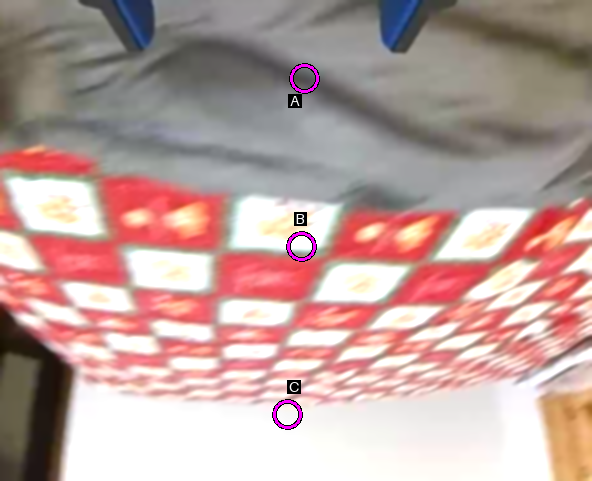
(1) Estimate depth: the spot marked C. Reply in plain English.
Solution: I'd say 2.01 metres.
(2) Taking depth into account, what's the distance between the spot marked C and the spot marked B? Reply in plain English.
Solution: Just about 1.91 metres.
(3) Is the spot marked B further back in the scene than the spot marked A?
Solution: Yep
